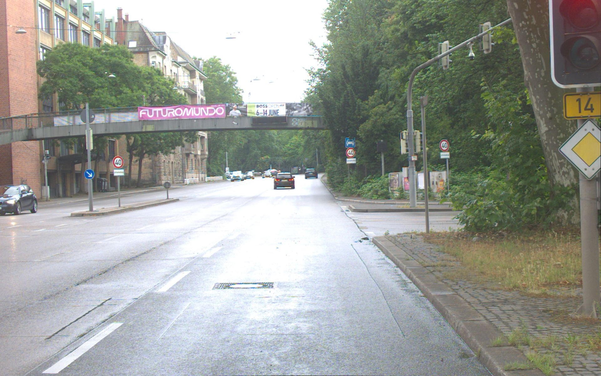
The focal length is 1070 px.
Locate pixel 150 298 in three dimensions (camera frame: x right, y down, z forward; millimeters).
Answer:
(-1836, 1400, 13297)

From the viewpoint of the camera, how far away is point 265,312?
38.8 ft

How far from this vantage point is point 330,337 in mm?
10192

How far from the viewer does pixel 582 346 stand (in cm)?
863

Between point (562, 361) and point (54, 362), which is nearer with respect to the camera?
point (562, 361)

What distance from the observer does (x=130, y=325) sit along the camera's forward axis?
10821 millimetres

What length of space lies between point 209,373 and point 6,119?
206ft

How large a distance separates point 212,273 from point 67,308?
13.8 feet

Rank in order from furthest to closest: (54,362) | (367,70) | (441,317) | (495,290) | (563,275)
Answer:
(367,70), (563,275), (495,290), (441,317), (54,362)

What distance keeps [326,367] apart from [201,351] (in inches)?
54.9

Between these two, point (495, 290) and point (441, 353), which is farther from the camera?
point (495, 290)

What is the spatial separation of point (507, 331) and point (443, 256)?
8300 millimetres

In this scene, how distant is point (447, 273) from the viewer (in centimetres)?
1486

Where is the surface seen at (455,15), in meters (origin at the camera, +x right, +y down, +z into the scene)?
(9.54, -10.14, 65.15)

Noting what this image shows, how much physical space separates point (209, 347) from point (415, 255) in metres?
8.79

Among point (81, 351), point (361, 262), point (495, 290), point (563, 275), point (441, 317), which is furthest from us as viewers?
point (361, 262)

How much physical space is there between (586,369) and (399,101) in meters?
53.2

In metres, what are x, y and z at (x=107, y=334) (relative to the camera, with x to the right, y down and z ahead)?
(-1.83, 1.43, 10.28)

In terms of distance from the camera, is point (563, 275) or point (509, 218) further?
point (509, 218)

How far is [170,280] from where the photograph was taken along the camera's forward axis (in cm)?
1566

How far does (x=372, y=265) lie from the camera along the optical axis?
17.6 meters

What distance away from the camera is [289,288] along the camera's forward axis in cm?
1441

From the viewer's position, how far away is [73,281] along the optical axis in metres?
16.0
